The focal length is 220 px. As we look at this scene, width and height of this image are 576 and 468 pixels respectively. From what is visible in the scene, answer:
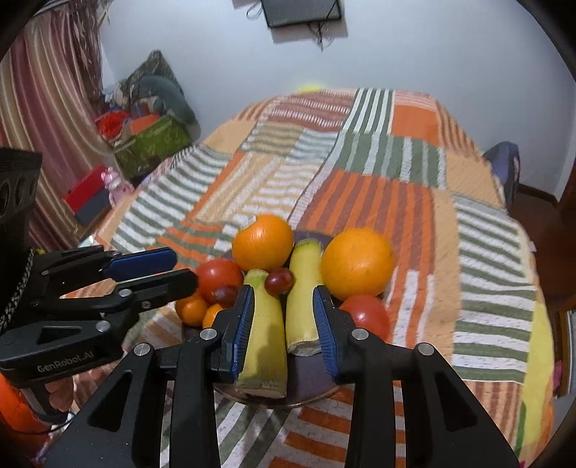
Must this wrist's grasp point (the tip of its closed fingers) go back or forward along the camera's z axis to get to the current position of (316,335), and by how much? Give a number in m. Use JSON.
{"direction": "forward", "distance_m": 0.019}

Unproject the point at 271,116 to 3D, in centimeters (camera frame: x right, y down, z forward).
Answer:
(-2.4, -28.7, 46.9)

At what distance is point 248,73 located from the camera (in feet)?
3.497

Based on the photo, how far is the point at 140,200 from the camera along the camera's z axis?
1.186 ft

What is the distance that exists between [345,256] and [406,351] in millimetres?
104

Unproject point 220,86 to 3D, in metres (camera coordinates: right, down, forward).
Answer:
(-0.400, -0.993, 1.170)

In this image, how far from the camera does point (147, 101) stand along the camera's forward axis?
112.0 centimetres

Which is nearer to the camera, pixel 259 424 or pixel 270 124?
pixel 259 424

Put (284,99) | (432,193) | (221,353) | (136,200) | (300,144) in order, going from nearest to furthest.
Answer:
(221,353) → (432,193) → (136,200) → (300,144) → (284,99)

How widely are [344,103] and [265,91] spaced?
0.908m

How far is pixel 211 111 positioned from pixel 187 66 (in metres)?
0.406

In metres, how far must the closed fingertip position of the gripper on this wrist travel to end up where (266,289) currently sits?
0.058

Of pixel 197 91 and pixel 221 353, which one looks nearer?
pixel 221 353

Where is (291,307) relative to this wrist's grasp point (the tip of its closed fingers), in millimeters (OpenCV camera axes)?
(7, 20, 46)

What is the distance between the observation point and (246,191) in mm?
349

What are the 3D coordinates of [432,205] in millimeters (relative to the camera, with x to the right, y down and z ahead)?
(205, -45, 249)

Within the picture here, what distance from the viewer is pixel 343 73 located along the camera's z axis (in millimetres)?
933

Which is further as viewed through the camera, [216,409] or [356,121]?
[356,121]

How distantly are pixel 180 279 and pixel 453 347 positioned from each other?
0.755 ft

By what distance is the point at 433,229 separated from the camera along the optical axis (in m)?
0.223

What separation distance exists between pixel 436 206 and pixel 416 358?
260 millimetres

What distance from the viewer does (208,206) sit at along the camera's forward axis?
36.1 centimetres

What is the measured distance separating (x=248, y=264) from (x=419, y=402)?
179mm

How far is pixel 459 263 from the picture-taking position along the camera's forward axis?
0.615 feet

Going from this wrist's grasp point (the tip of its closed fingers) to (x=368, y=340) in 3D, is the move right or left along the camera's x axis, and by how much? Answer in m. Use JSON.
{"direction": "right", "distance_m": 0.031}

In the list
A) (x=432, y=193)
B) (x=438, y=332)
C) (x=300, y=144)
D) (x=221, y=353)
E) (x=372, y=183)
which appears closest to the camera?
(x=221, y=353)

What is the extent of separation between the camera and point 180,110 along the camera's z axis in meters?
1.246
